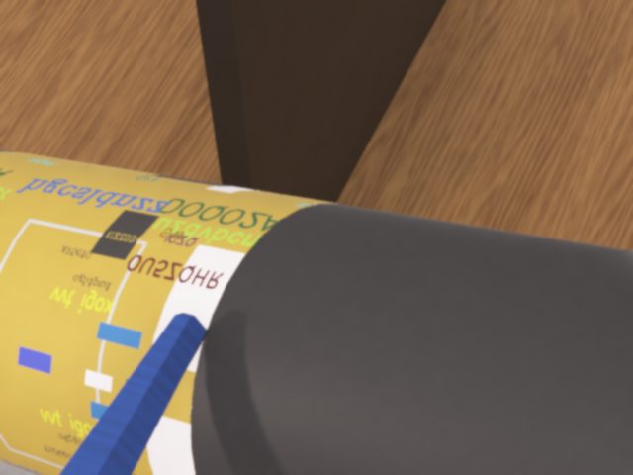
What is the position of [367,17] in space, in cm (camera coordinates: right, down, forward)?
(6.3, -27.3, 168.4)

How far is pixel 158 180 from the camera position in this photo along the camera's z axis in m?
0.355

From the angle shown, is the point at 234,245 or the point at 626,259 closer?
the point at 626,259

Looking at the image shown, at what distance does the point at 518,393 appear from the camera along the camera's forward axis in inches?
10.14

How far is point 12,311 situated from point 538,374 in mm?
141

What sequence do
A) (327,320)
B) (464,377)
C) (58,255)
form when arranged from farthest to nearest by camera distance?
(58,255) > (327,320) > (464,377)

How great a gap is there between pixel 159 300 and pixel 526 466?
0.324 feet

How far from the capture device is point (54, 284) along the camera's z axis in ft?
1.086

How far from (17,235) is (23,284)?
0.052 ft

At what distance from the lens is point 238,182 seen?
4.883 ft

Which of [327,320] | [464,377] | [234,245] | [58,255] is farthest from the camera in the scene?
[58,255]

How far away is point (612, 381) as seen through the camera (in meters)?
0.258

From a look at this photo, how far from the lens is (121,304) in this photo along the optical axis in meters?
0.317

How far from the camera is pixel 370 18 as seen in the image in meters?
1.698

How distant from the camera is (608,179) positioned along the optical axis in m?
1.860

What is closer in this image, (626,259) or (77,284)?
(626,259)

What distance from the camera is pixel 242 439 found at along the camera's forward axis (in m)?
0.293

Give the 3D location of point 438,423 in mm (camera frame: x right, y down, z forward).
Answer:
(24, 36, 265)

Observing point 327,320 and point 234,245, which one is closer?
point 327,320

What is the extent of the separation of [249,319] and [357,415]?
36 mm

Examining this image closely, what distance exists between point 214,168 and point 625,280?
5.349ft

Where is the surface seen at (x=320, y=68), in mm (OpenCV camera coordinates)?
(5, -196, 1575)

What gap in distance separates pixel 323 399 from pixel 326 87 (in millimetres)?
1359
